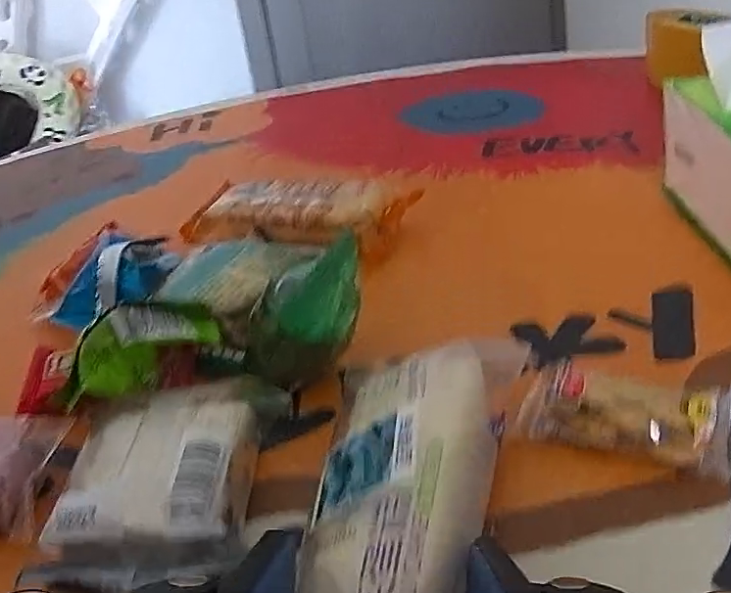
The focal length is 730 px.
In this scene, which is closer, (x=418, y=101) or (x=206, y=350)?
(x=206, y=350)

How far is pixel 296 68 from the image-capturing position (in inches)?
74.37

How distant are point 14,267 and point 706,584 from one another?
368 millimetres

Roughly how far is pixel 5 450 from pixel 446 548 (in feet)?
0.521

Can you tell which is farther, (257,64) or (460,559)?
(257,64)

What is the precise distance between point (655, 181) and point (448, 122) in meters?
0.149

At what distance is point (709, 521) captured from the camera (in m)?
0.177

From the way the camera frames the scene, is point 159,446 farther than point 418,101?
No

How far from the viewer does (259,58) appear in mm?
1860

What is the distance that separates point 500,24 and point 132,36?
968 mm

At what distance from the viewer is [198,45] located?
1825 mm

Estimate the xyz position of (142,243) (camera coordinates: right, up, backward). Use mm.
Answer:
(-94, 24, -301)

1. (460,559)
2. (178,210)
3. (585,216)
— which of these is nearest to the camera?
(460,559)

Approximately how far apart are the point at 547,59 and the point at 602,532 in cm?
46.4

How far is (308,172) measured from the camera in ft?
1.363

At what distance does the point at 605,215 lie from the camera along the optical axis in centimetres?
32.6

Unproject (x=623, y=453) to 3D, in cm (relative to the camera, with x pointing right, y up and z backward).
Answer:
(7.6, -4.5, -20.3)

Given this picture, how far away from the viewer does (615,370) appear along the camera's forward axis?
9.27 inches

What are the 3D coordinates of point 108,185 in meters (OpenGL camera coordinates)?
(-0.167, 0.075, -0.457)

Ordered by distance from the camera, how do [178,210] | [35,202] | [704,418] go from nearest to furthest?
1. [704,418]
2. [178,210]
3. [35,202]

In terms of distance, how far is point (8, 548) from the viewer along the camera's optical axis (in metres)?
0.202

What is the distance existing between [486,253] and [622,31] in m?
1.409

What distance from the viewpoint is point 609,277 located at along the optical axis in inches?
11.13
